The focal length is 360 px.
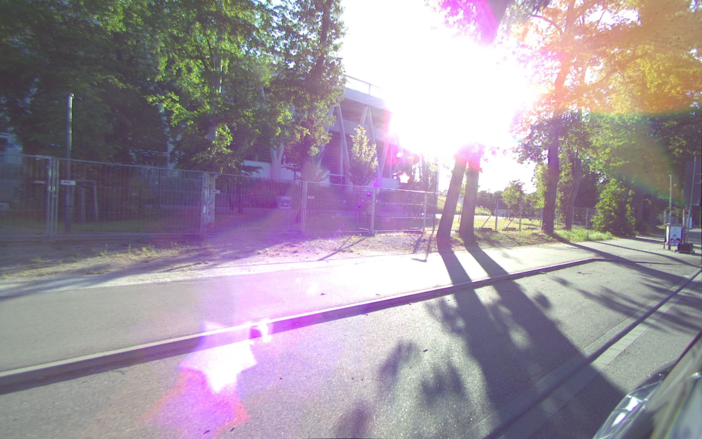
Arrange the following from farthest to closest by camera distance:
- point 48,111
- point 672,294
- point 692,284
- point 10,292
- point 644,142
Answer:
1. point 644,142
2. point 48,111
3. point 692,284
4. point 672,294
5. point 10,292

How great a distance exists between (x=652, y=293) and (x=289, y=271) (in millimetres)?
7231

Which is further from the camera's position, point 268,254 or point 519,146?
point 519,146

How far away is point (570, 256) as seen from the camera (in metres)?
11.6

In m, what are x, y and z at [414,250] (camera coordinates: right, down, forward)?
(2.08, 1.02, 11.10)

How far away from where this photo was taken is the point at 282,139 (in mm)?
16609

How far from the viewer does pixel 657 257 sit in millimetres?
12977

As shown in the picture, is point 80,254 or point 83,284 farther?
point 80,254

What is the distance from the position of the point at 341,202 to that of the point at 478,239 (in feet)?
136

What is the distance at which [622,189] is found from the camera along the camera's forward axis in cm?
2749

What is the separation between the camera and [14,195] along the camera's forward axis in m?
17.4

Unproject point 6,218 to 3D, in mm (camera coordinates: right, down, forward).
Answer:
(-12226, 106, 13059)

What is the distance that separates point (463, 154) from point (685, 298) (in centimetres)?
744

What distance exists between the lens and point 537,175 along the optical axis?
2123cm

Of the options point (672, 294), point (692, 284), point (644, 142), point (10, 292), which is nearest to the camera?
point (10, 292)

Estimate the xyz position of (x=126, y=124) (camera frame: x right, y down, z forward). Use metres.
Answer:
(-11.32, -4.51, 18.67)

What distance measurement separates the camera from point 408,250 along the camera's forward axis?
429 inches

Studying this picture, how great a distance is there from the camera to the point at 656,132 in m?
26.2

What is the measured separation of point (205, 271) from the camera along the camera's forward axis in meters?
6.53

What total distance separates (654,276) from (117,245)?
1349 cm

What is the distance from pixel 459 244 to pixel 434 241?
92cm

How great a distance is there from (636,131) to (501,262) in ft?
82.1

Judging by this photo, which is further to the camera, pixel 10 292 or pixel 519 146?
pixel 519 146
